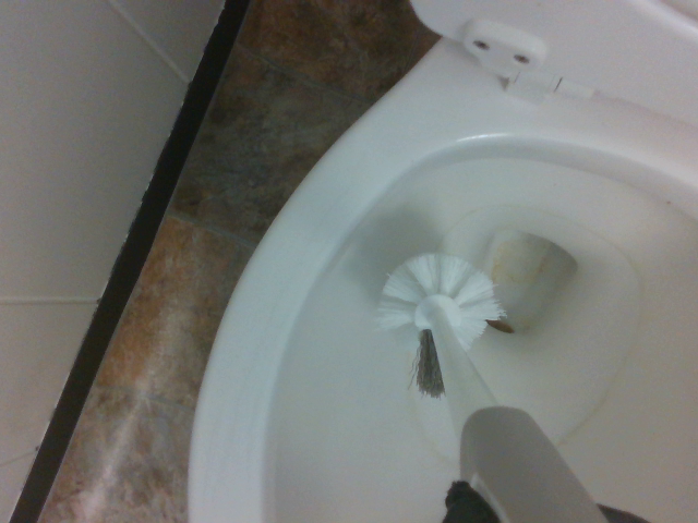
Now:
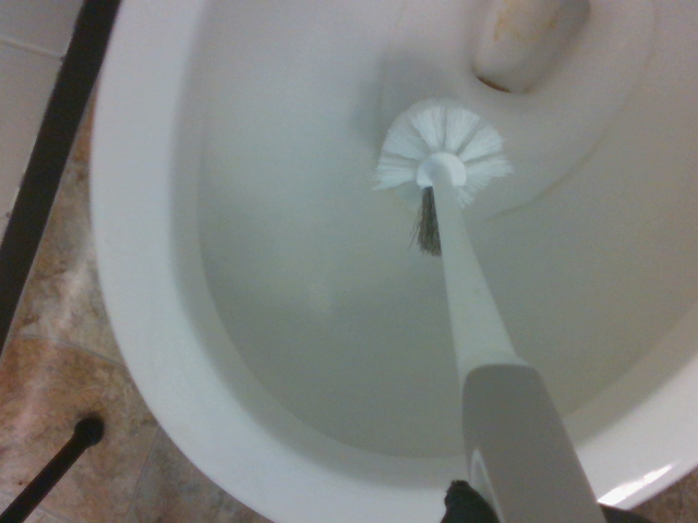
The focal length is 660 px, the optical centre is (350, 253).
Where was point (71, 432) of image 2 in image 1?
out of view
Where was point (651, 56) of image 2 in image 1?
[641, 321]
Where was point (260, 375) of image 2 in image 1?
out of view
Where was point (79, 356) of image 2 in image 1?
out of view
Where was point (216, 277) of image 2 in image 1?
out of view
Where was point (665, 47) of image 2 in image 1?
[654, 317]
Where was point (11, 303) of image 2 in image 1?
out of view
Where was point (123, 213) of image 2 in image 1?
out of view
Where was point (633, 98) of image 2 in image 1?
[629, 356]
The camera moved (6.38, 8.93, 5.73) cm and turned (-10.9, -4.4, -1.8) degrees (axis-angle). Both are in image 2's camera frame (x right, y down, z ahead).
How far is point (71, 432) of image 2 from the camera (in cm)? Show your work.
Match in image 1: out of view, so can't triangulate
Depth ≈ 77.9 cm
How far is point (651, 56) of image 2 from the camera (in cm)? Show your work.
Match in image 1: (641, 321)
Lens distortion: small
With the camera's turn undone = (641, 321) rotated by (10.9, 4.4, 1.8) degrees = (703, 205)
Parallax in y = 205 − 56 = 149 px
Pixels from centre = 205 − 253 = -48 px
Depth = (focal length × move down − pixels from centre × move ahead) / parallax = (660 × 8.93 − (-48) × 5.73) / 149 = (5893.8 − (-275.04)) / 149 = 6168.84 / 149 = 41.4 cm
